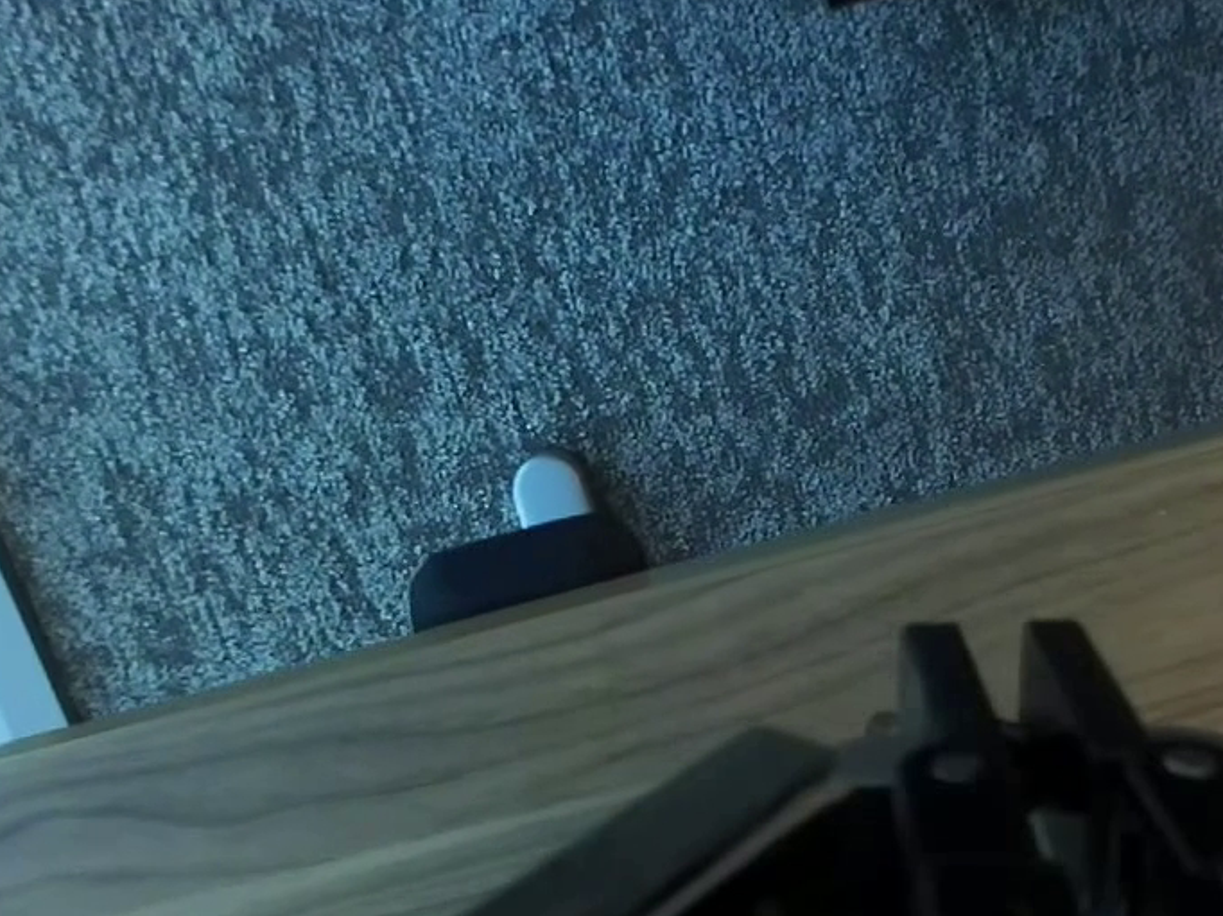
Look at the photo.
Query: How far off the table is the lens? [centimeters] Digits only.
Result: 32.6
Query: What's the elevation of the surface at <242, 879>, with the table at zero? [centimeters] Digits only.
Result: 0.0
